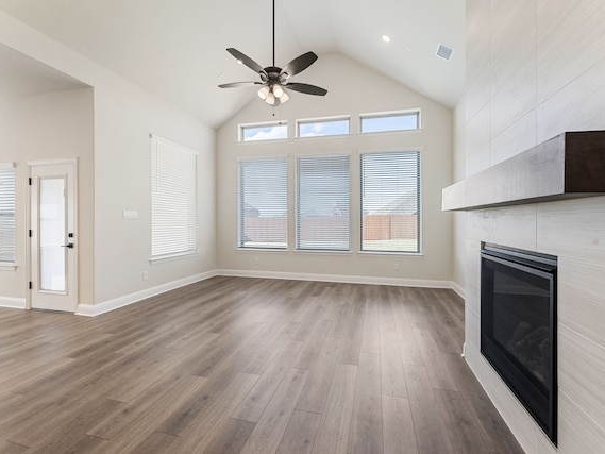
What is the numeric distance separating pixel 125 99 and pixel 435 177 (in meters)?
5.53

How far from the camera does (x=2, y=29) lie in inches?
125

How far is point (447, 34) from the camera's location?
3.56 m

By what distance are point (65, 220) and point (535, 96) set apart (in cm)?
548

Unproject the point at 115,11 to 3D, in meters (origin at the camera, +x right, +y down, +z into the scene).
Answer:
(-2.28, -2.63, 3.62)

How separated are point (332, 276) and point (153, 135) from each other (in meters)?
4.34

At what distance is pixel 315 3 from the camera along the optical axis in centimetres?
472

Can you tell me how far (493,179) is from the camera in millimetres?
1500

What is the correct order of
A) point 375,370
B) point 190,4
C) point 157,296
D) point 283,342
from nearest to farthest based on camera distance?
1. point 375,370
2. point 283,342
3. point 190,4
4. point 157,296

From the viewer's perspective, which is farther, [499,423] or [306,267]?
[306,267]

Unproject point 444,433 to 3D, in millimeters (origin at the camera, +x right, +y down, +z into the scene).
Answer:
(865, 1251, 1752)

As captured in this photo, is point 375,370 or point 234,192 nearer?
point 375,370

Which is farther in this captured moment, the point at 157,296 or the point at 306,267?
the point at 306,267

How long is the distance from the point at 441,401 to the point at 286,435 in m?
1.14

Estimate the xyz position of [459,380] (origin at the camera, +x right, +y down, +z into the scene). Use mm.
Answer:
(1280, 1244, 2345)

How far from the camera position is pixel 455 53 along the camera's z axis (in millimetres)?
3782

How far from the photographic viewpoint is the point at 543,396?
55.2 inches

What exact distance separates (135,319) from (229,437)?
9.23ft

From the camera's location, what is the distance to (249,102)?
6784 mm

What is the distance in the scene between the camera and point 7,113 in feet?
15.2

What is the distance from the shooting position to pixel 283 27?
5180 millimetres

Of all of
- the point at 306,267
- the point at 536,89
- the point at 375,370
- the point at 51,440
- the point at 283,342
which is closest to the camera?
the point at 536,89

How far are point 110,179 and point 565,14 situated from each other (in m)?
5.07
